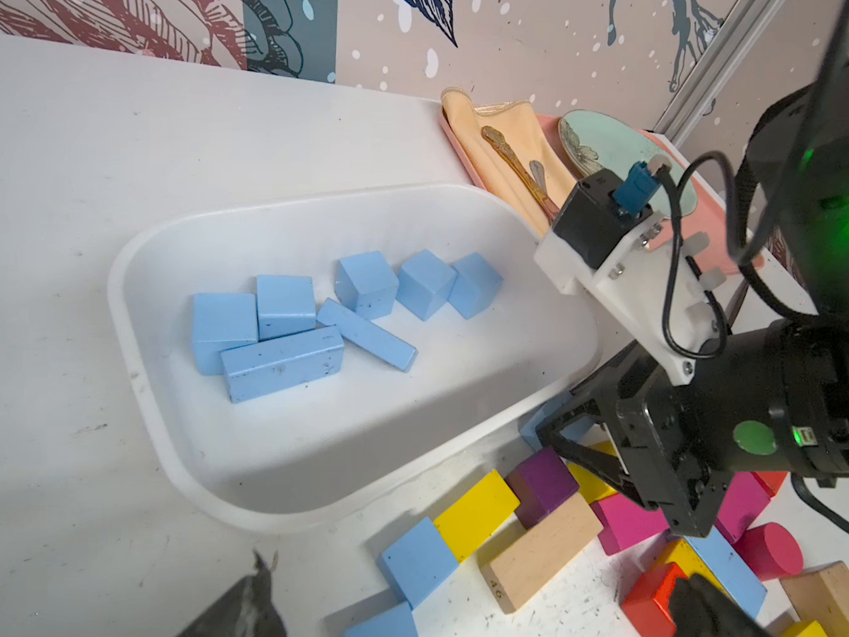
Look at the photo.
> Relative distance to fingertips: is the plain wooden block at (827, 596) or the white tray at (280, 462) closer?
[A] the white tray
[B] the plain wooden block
A
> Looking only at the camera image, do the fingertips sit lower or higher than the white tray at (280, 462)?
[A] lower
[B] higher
A
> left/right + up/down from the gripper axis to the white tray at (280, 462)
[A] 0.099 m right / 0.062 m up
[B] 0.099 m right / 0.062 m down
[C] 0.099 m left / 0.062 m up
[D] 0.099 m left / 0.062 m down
D
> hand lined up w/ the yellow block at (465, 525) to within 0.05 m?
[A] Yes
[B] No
B
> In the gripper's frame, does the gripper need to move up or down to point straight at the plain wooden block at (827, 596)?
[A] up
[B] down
B
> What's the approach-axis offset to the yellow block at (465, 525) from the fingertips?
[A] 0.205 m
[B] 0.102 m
B
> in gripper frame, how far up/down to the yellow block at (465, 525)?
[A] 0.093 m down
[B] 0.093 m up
A
